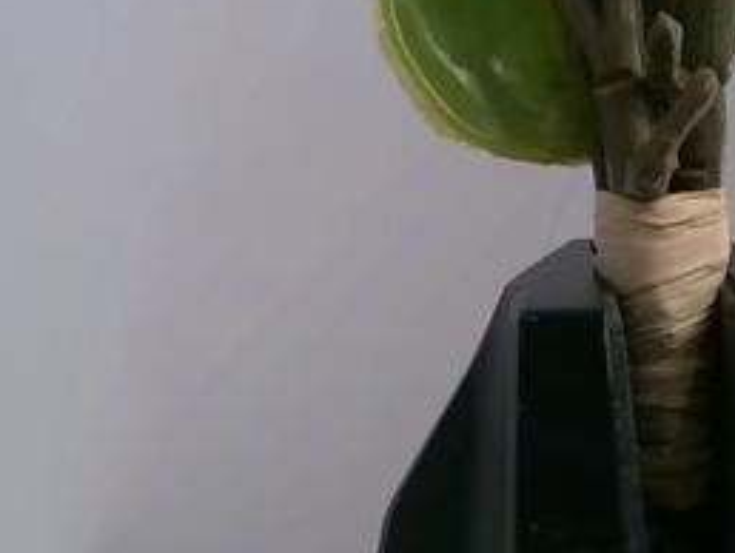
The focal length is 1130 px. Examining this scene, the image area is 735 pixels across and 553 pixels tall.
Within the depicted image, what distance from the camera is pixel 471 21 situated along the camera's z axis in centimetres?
8.8

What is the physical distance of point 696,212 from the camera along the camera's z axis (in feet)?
0.271

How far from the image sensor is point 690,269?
0.082 meters

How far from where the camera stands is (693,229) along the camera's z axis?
0.082 m

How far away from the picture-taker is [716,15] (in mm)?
79

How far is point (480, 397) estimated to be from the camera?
75 mm

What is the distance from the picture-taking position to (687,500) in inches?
3.15

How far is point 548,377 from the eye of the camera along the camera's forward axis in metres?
0.073

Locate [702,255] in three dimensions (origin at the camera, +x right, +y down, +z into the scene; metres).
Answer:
(0.025, -0.002, 0.082)

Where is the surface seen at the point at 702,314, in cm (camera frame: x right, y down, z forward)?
(2.5, 0.3, 8.2)

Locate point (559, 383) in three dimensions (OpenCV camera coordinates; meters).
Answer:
(0.013, 0.007, 0.073)

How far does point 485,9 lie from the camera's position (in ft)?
0.287
